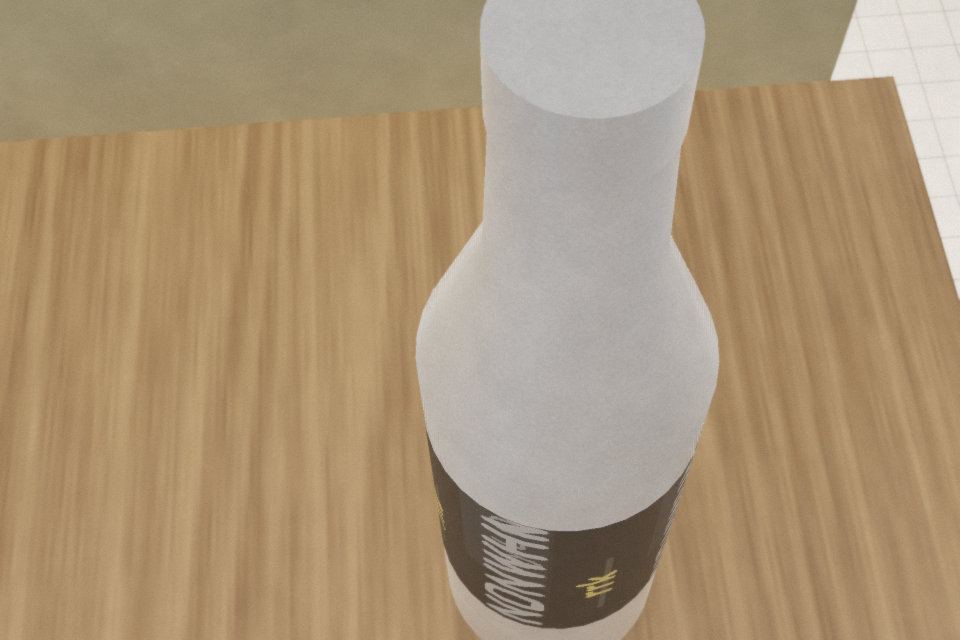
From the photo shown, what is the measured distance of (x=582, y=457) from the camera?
0.230 m

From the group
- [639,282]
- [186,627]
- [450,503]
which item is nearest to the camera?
[639,282]

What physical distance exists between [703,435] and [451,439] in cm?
16.6

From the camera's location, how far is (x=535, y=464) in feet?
0.763

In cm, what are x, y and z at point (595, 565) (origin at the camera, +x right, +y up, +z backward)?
(2.5, -5.4, -27.8)

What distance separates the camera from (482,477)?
0.244 metres

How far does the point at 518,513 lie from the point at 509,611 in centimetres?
7.4

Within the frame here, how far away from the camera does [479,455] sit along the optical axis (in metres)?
0.238

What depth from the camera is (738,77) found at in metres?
0.558

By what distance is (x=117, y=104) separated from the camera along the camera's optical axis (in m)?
0.543

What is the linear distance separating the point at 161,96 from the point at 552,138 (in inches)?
16.03

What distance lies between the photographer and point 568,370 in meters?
0.215

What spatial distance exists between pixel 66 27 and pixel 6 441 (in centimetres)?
18.7

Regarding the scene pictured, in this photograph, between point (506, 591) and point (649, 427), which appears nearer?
point (649, 427)

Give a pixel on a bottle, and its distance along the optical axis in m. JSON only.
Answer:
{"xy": [569, 323], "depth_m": 0.208}

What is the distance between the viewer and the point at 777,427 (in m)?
0.390

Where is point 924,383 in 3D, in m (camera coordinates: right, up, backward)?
(0.139, -0.020, -0.396)

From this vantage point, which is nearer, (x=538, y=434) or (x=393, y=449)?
(x=538, y=434)
